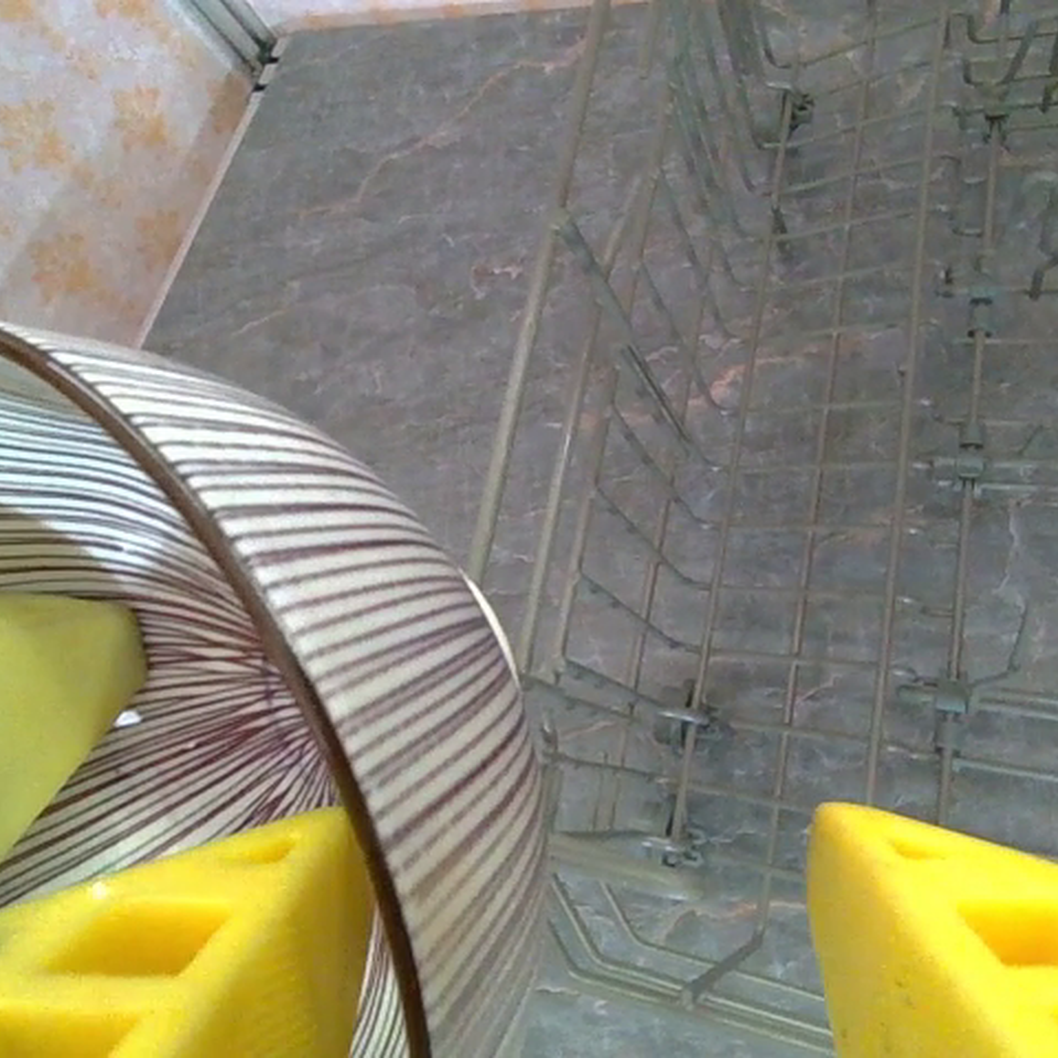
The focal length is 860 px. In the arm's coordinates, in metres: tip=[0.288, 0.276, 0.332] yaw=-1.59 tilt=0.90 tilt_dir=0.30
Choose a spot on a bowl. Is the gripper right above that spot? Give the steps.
Bowl: pixel (380, 662)
Spot straight below the gripper: (589, 845)
Offset right in the image ≈ -0.005 m
Offset up in the image ≈ 0.013 m
Image right, in the arm's axes = (cos(yaw), sin(yaw)) = (cos(-1.59), sin(-1.59)) = (-0.019, -1.000)
Image up, in the arm's axes = (-sin(yaw), cos(yaw)) = (1.000, -0.019)
Move = offset right * image right + offset up * image up = -0.005 * (-0.019, -1.000) + 0.013 * (1.000, -0.019) = (0.013, 0.005) m
Goal = tip + move = (0.288, 0.276) + (0.013, 0.005) = (0.301, 0.281) m
Length of the move = sqrt(0.013^2 + 0.005^2) = 0.014 m
Lined up (within 0.02 m)? 0.014 < 0.02, so yes
